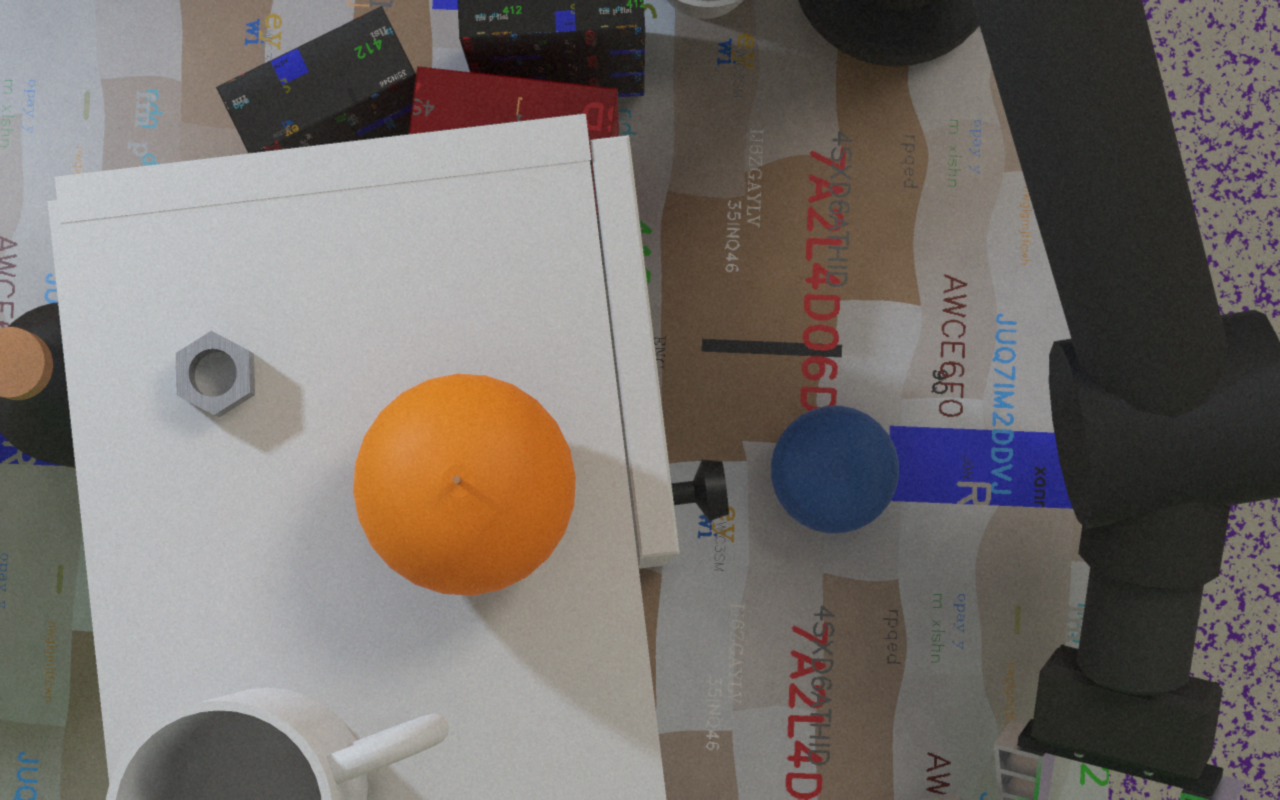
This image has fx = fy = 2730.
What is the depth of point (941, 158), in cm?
146.7
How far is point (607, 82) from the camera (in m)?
1.42
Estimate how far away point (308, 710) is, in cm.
91.5
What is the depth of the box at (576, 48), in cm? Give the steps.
True size ≈ 9.0 cm
Edge pixels: (462, 48), (644, 48)
Apparent size = 644 - 462 = 182 px
Depth = focal length * true size / apparent size = 2730 * 9.0 / 182 = 135.0 cm
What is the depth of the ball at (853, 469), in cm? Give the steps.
True size ≈ 6.5 cm
Edge pixels: (771, 469), (898, 469)
Apparent size = 898 - 771 = 127 px
Depth = focal length * true size / apparent size = 2730 * 6.5 / 127 = 139.7 cm
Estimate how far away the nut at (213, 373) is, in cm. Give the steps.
True size ≈ 3.1 cm
Edge pixels: (175, 353), (254, 394)
Apparent size = sqrt((254 - 175)^2 + (394 - 353)^2) = 89 px
Depth = focal length * true size / apparent size = 2730 * 3.1 / 89 = 95.1 cm
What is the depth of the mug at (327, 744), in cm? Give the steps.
True size ≈ 9.8 cm
Edge pixels: (130, 744), (437, 744)
Apparent size = 437 - 130 = 307 px
Depth = focal length * true size / apparent size = 2730 * 9.8 / 307 = 87.1 cm
